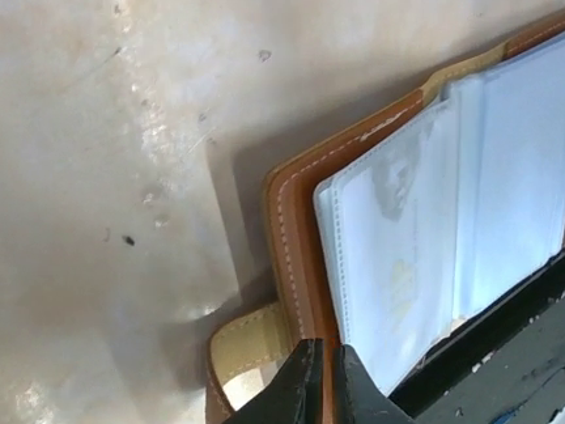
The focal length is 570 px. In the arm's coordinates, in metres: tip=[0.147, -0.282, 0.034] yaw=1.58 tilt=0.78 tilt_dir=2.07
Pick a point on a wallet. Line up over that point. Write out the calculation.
Wallet: at (419, 207)
Where the gripper would land: (272, 322)
Gap right in the picture ≈ 0.046 m
Gap up in the picture ≈ 0.028 m
Picture right, in the arm's axes = (cos(yaw), sin(yaw)) = (cos(1.58), sin(1.58)) = (-0.009, 1.000)
Picture up, in the arm's axes = (-sin(yaw), cos(yaw)) = (-1.000, -0.009)
Move = gap right × picture right + gap up × picture up = 0.046 × (-0.009, 1.000) + 0.028 × (-1.000, -0.009) = (-0.028, 0.046) m
Goal = tip + move = (0.147, -0.282) + (-0.028, 0.046) = (0.119, -0.236) m
Distance to move = √((-0.028)² + 0.046²) = 0.054 m
Lined up already (within 0.02 m)? 0.054 ≥ 0.02, so no
